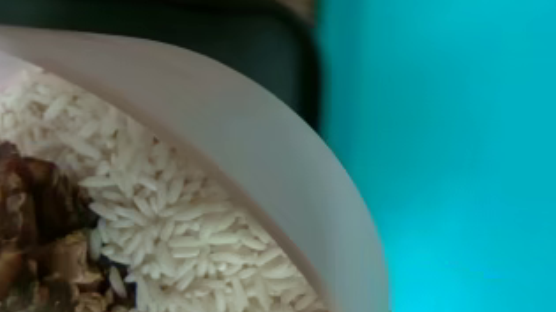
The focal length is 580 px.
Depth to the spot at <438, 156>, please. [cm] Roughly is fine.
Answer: The depth is 23 cm.
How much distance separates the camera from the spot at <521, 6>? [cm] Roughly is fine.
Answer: Roughly 21 cm.
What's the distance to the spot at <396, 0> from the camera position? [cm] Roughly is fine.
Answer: It's roughly 22 cm from the lens.
